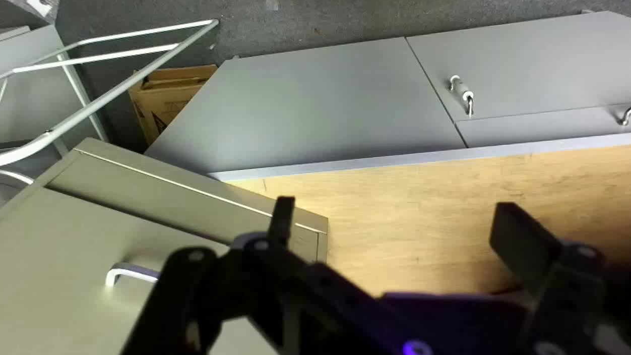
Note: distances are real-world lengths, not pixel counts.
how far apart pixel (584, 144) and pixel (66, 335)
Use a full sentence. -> The distance separating pixel (584, 144) and pixel (66, 335) is roughly 65.9 centimetres.
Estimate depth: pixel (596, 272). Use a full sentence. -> The range from the camera to pixel (596, 272) is 10.4 centimetres.
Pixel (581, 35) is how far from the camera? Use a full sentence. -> The z-distance from the camera to pixel (581, 35) is 99.6 centimetres.
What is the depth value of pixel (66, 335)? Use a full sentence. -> From the lens, pixel (66, 335) is about 32.9 centimetres away.
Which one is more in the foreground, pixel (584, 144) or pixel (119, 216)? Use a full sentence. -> In this photo, of pixel (584, 144) and pixel (119, 216), the one closer to the camera is pixel (119, 216).
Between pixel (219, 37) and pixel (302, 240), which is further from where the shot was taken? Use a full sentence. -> As for pixel (302, 240) and pixel (219, 37), the farther away is pixel (219, 37).
